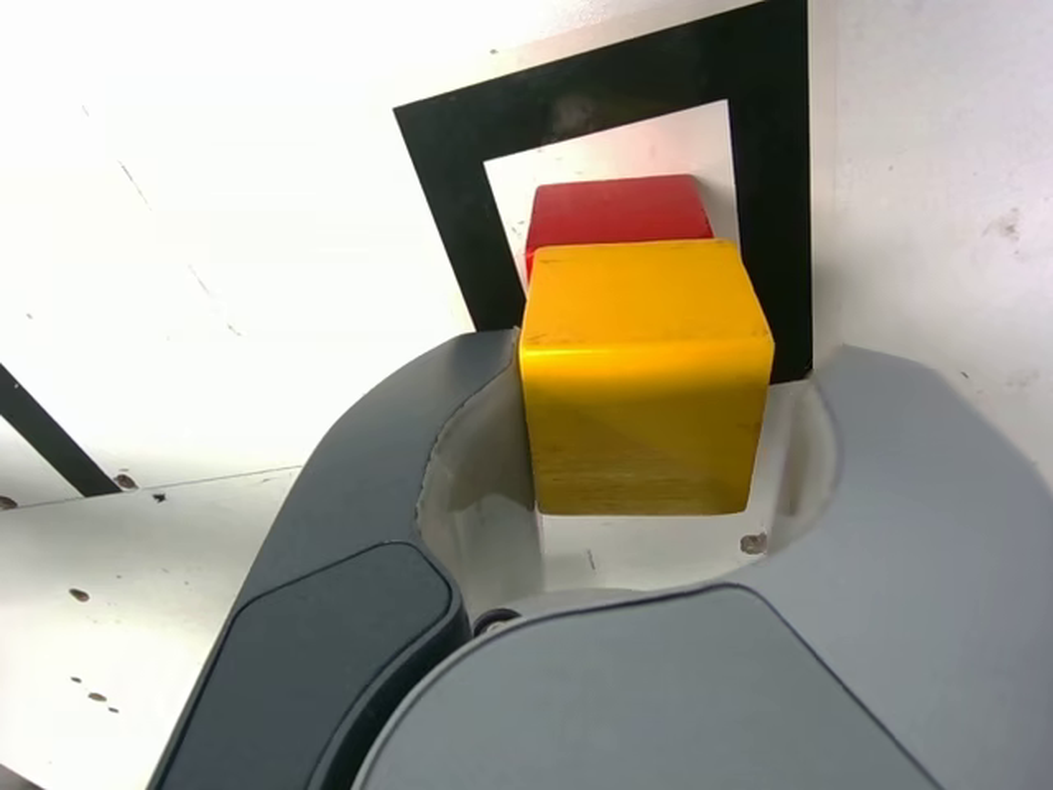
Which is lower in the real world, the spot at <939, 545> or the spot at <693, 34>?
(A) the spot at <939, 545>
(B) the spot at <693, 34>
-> B
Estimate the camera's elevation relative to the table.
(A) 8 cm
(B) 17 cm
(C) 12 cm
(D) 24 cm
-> B
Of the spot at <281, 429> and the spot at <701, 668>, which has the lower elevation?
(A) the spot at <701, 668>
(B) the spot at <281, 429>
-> B
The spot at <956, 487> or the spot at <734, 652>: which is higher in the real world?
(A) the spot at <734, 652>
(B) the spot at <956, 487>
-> A
